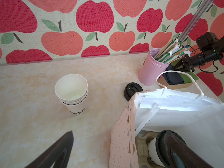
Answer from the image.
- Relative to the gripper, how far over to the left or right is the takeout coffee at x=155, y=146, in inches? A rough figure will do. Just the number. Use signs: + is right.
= 4
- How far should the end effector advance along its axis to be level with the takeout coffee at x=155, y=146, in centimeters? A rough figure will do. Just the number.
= 9
